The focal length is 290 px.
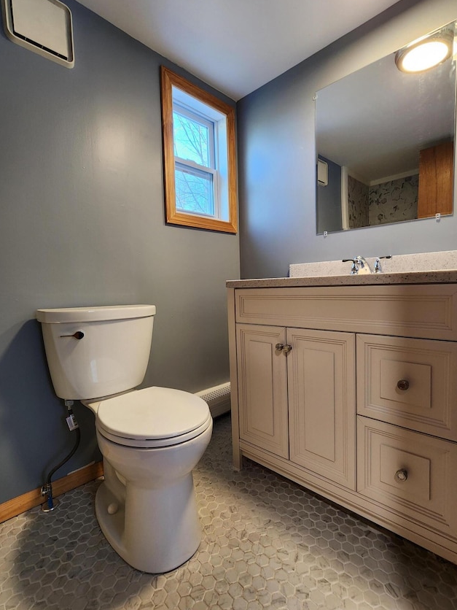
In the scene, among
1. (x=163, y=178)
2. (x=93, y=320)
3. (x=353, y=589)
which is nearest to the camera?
(x=353, y=589)

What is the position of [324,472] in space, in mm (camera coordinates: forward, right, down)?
(1018, 334, 580)

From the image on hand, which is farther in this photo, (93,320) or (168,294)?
(168,294)

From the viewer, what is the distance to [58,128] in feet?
3.91

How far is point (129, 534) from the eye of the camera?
2.97ft

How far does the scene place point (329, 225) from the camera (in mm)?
1539

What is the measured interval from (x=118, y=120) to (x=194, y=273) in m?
0.83

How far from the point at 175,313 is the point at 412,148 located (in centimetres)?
138

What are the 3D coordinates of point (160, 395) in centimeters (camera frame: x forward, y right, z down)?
(106, -25, 33)

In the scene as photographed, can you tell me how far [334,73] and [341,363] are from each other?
4.80 ft

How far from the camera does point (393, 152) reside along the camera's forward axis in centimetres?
133

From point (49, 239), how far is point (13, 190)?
20 cm

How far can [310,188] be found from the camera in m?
1.60

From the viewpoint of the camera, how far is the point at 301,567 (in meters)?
0.87

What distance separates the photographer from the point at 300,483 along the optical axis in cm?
110

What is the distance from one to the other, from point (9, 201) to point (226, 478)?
1406 mm

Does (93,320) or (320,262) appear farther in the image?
(320,262)

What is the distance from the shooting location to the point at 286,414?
1.11 metres

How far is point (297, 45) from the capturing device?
1474 millimetres

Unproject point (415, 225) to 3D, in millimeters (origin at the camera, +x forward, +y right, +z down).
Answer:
(1266, 811, -348)

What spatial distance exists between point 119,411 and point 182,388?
76 centimetres

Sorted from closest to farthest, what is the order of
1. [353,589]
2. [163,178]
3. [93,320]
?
[353,589] → [93,320] → [163,178]
